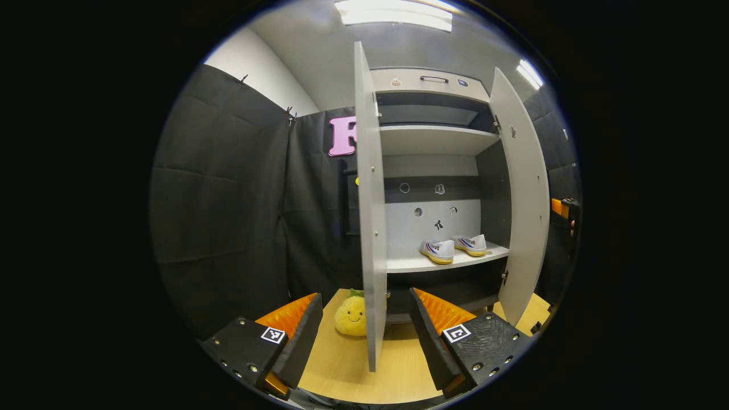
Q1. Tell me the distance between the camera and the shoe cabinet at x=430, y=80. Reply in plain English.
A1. The range from the camera to the shoe cabinet at x=430, y=80 is 49.6 centimeters.

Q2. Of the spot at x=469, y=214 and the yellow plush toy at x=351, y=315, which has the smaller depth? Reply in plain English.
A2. Of the spot at x=469, y=214 and the yellow plush toy at x=351, y=315, the one in front from the camera's view is the yellow plush toy at x=351, y=315.

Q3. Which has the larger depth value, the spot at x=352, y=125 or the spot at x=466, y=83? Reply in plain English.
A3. Depth comparison of the spot at x=352, y=125 and the spot at x=466, y=83: the farther is the spot at x=352, y=125.

